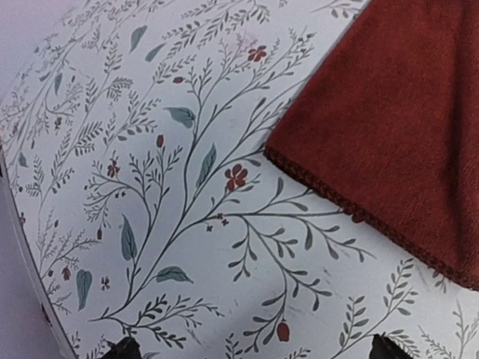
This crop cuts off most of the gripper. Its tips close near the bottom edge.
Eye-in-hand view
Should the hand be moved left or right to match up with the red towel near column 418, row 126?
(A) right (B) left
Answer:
A
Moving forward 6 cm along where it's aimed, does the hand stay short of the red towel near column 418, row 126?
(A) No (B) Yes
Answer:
B
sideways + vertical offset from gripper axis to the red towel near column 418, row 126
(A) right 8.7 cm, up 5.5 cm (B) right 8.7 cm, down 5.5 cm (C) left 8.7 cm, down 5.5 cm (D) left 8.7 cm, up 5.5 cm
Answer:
A
